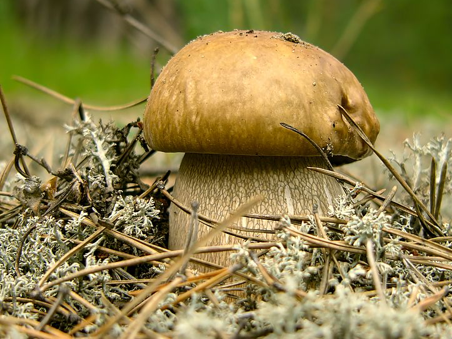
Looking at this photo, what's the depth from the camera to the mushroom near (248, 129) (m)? About 0.204 m
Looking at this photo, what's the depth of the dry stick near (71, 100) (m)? About 0.271 m
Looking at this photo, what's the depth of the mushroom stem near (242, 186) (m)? About 0.226 m
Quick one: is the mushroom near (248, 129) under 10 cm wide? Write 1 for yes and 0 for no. 1
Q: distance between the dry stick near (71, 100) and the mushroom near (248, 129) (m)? About 0.099 m
